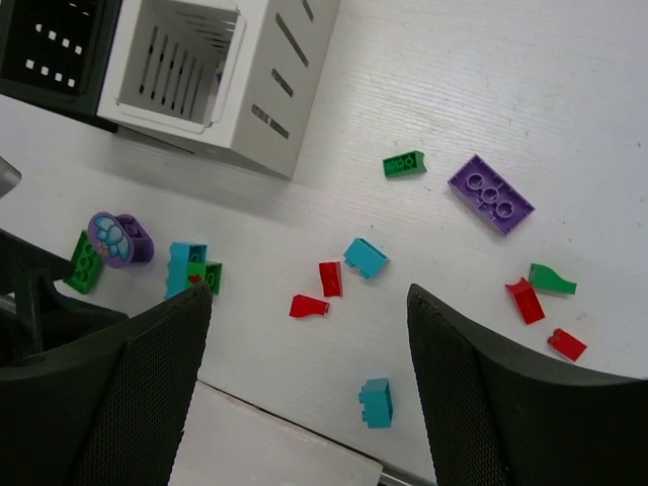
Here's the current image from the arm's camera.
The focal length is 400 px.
Tell me the distance from the viewpoint to point (519,44). Report lengths in centimeters. Round it. Don't use digits.
Answer: thirty-three centimetres
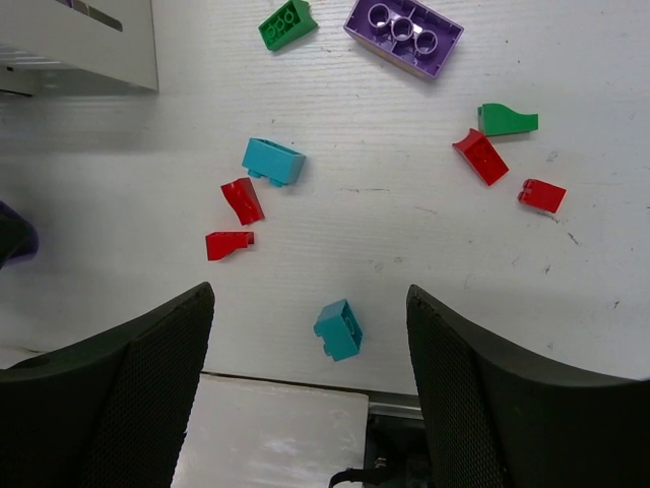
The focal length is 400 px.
Tell me the distance from the viewpoint to point (438,308). Report lengths in centimeters. Round it. Don't use digits.
Answer: twelve centimetres
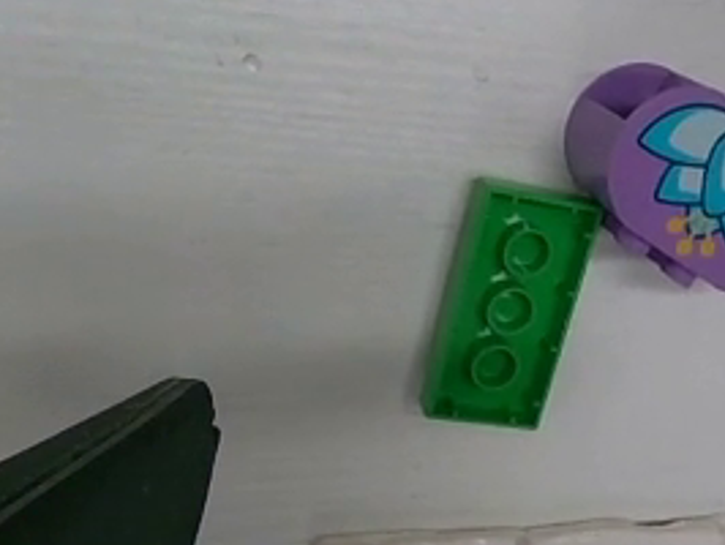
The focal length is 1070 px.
Tell me the distance from the viewpoint to point (576,532). Report lengths in centimeters. Round it. Don't use digits.
Answer: thirty-one centimetres
